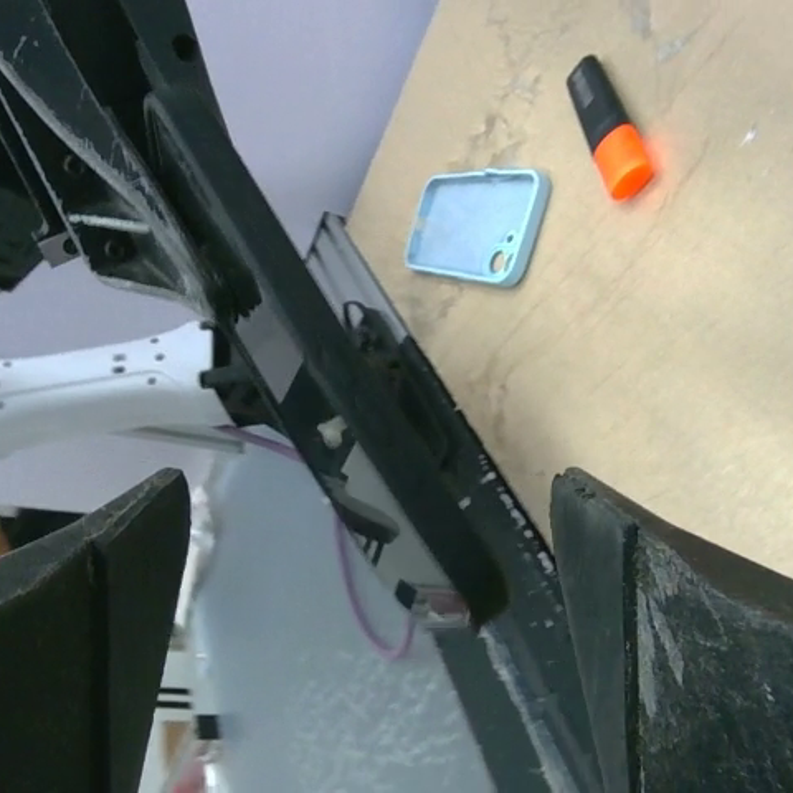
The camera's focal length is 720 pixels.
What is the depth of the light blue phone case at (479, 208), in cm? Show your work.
Actual span ≈ 7.9 cm
Opposite edges: (467, 279), (487, 170)
Span in the image = √((487 - 467)² + (279 - 170)²) = 111 px
Depth = focal length · actual span / span in the image = 720 · 7.9 / 111 = 51.2 cm
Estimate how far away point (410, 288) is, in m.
0.595
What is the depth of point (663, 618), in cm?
9.0
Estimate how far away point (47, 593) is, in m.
0.084
